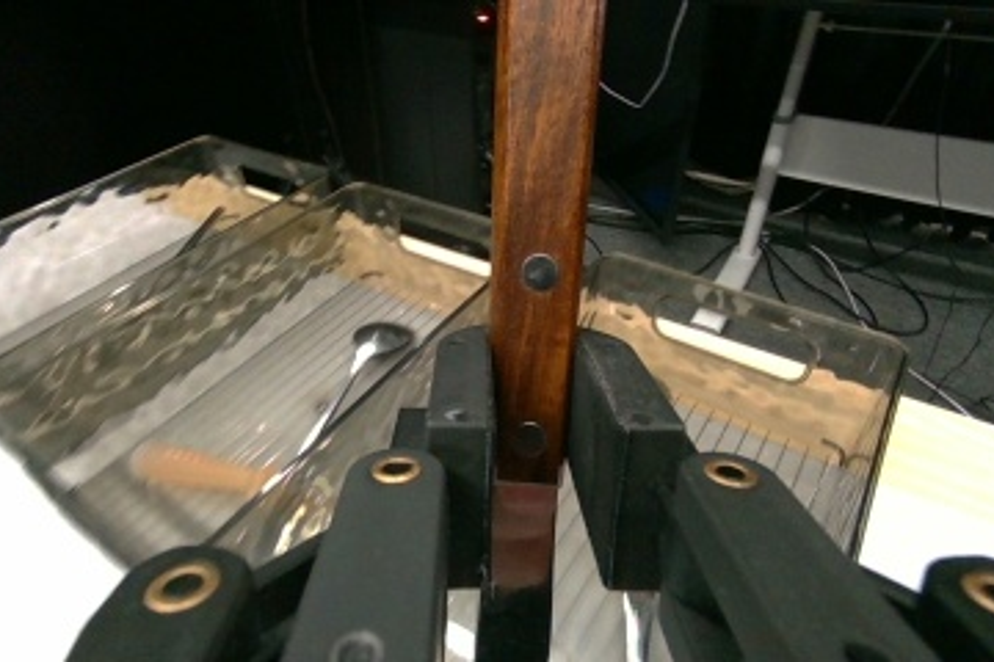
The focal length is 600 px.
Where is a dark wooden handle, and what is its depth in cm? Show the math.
Location: (548, 28)
Edge pixels: (496, 236), (582, 242)
Apparent span = sqrt((582 - 496)**2 + (242 - 236)**2) = 86 px
True span ~ 1.2 cm
Depth = focal length * true span / apparent span = 600 * 1.2 / 86 = 8.4 cm
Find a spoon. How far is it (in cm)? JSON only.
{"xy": [382, 337], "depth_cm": 39.6}
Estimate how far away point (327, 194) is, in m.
0.45
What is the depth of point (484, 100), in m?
1.35
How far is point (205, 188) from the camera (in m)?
0.53
